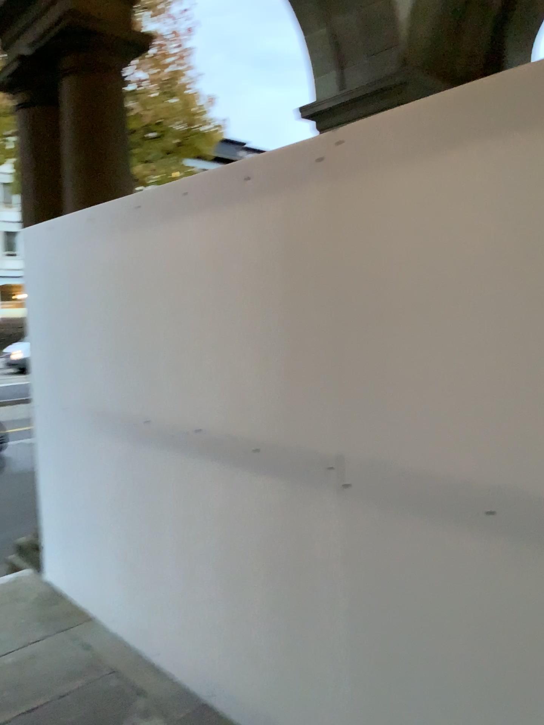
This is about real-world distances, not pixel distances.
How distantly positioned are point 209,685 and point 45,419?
6.28 ft

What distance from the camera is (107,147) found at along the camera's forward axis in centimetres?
326

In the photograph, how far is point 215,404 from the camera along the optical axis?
7.73ft

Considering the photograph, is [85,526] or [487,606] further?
[85,526]

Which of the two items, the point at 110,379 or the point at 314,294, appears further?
the point at 110,379

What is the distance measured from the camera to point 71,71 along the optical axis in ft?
11.5

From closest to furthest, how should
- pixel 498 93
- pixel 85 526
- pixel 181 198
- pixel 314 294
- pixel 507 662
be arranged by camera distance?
pixel 498 93, pixel 507 662, pixel 314 294, pixel 181 198, pixel 85 526

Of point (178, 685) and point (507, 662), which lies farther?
point (178, 685)

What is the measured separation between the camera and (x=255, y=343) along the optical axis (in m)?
2.14

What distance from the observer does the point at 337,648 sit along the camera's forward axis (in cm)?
194

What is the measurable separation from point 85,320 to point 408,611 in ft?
7.15

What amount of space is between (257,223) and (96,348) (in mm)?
1370

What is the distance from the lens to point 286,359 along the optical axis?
203 cm

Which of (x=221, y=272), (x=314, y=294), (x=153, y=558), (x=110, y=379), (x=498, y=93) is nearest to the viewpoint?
(x=498, y=93)

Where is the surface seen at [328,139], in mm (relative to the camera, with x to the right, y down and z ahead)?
(177, -660, 1837)

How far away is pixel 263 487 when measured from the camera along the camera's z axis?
2.17 meters

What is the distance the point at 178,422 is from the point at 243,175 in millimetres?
1061

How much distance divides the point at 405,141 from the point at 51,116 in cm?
290

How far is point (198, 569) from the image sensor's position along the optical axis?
2.52 metres

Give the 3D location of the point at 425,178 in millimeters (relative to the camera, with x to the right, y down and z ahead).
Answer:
(405, -463, 1580)

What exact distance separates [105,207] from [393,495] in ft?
6.63

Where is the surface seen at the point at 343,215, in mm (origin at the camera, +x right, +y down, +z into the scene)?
(216, -418, 1802)

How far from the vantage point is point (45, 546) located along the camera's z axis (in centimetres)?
387
